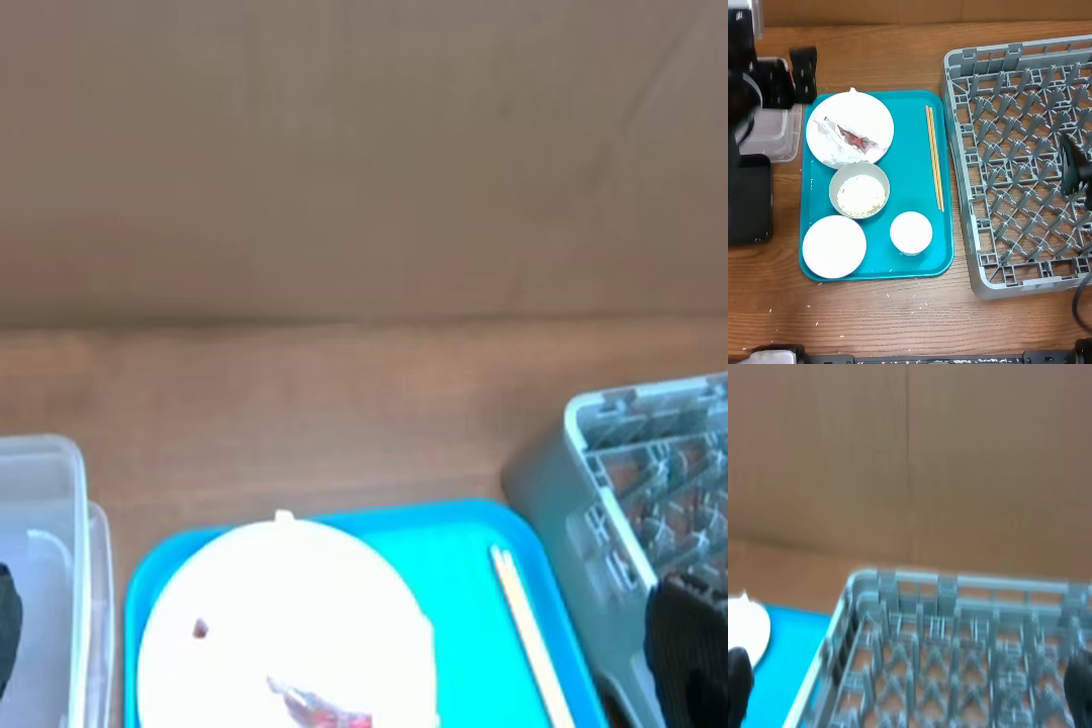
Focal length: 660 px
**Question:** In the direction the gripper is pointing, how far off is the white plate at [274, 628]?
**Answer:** 248 millimetres.

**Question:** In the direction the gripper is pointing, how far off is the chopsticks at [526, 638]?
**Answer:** 261 millimetres.

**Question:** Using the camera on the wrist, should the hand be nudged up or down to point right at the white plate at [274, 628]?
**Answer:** Down.

